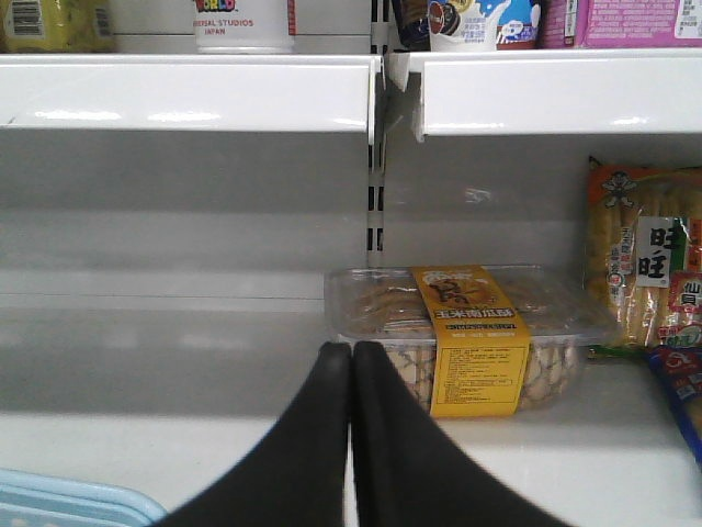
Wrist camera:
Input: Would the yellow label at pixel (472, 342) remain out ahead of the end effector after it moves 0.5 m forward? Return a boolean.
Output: false
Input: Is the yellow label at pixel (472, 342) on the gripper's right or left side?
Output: Pretty sure it's right.
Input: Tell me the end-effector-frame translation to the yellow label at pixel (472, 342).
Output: The gripper should go 0.098 m right, 0.148 m down and 0.262 m forward.
